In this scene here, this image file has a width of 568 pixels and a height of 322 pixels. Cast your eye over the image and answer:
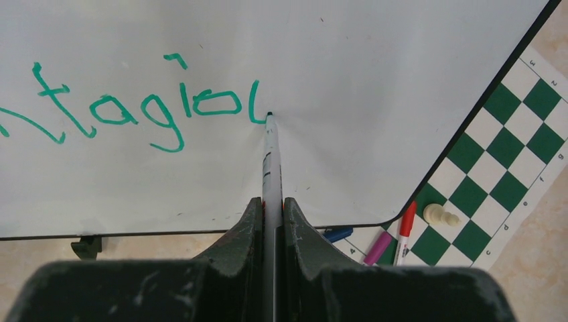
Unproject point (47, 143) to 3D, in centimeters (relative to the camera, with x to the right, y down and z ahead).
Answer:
(-15.7, -1.3, 19.0)

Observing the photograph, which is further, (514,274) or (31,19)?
(514,274)

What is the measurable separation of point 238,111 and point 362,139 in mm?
88

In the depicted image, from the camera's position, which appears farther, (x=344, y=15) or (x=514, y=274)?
(x=514, y=274)

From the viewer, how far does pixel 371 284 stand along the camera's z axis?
32mm

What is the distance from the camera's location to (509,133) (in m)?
0.342

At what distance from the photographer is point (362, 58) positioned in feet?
0.508

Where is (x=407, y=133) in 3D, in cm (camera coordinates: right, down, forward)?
(8.6, -2.0, 20.1)

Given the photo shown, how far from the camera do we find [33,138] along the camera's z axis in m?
0.185

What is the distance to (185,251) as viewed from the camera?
312mm

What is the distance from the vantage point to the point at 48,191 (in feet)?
0.753

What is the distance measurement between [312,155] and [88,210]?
205 mm

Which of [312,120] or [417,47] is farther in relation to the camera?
[312,120]

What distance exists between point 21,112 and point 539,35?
510mm

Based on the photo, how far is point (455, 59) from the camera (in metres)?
0.158

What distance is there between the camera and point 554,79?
1.140 feet

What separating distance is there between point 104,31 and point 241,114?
0.080 m

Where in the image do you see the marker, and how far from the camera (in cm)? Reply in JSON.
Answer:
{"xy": [270, 154], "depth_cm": 15.5}
